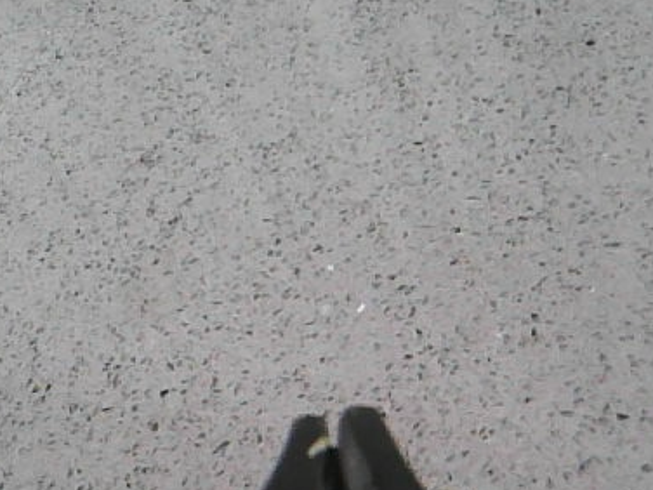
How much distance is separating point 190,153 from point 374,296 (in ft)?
0.335

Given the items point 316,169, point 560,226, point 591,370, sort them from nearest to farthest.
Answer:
point 591,370 < point 560,226 < point 316,169

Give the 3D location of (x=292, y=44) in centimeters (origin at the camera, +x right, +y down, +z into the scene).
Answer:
(-1.4, -8.2, 34.8)

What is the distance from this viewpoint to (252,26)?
0.362 metres

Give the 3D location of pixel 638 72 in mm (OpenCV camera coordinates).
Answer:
(107, -59, 295)

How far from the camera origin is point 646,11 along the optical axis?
311mm

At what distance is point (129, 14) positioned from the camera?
389 mm

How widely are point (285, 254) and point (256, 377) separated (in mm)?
46

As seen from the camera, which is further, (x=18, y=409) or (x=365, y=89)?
(x=365, y=89)

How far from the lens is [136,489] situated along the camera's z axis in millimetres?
245

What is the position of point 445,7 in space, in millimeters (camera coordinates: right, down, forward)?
(47, -94, 339)

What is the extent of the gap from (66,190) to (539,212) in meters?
0.177

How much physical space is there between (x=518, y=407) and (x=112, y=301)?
0.457 feet

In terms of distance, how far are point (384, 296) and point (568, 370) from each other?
6.0 cm

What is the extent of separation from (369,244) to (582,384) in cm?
8.1

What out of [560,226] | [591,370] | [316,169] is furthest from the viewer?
[316,169]

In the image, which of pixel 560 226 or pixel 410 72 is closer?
pixel 560 226

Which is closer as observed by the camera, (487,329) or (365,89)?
(487,329)

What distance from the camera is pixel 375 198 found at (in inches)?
11.36

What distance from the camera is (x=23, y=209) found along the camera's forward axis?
12.87 inches

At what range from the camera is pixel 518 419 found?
9.05 inches

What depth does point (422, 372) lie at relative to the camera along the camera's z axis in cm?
24.5

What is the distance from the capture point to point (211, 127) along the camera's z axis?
330mm
